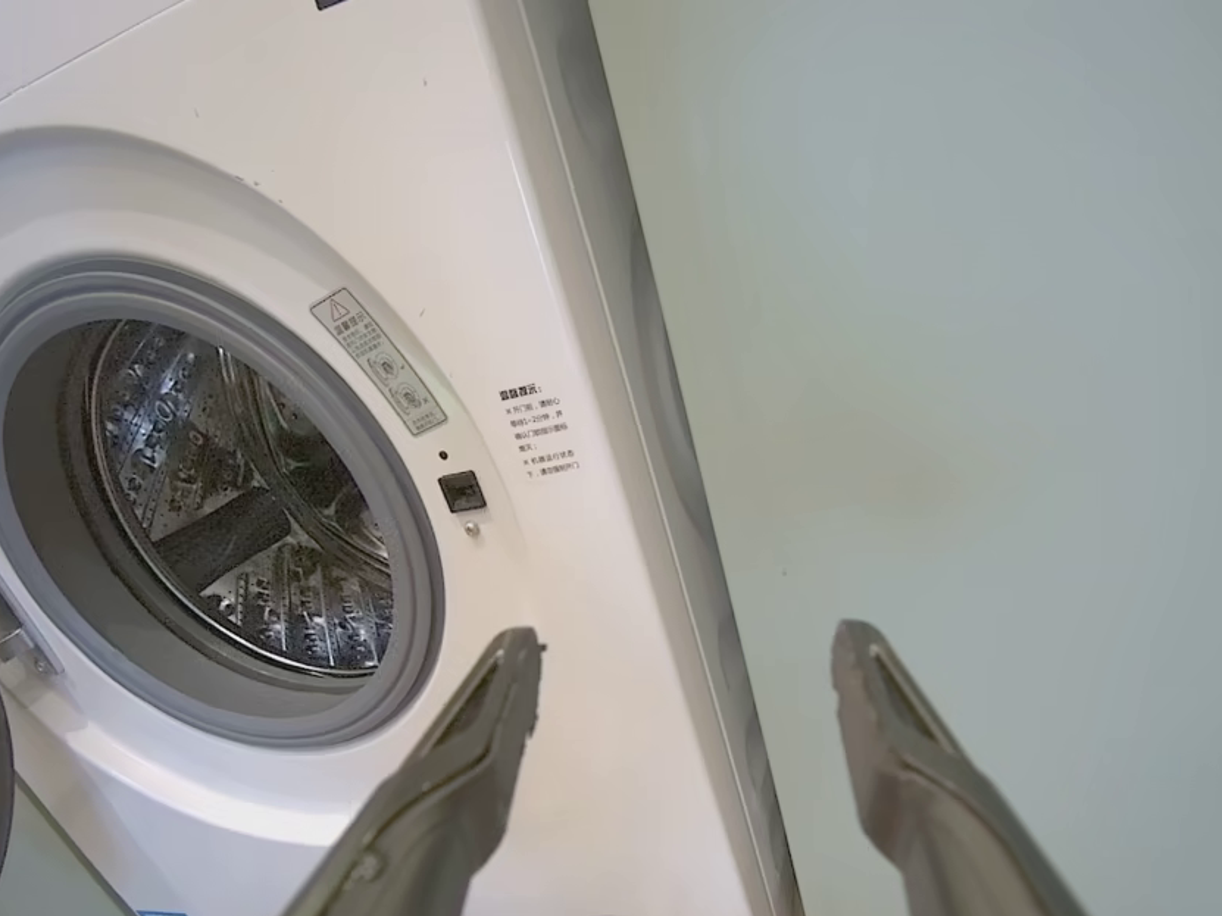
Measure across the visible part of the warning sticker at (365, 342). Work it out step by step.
Actual size ≈ 8.4 cm
Opposite edges: (326, 296), (435, 427)
Size in pixels = √((435 - 326)² + (427 - 296)²) = 170 px
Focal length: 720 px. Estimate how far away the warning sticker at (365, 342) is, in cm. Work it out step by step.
Distance = focal length · actual size / size in pixels = 720 · 8.4 / 170 = 35.6 cm
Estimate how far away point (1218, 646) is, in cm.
37.2
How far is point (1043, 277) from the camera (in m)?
0.306
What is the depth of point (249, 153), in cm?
32.3
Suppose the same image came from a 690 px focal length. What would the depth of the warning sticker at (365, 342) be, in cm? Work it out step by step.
Distance = focal length · actual size / size in pixels = 690 · 8.4 / 170 = 34.1 cm
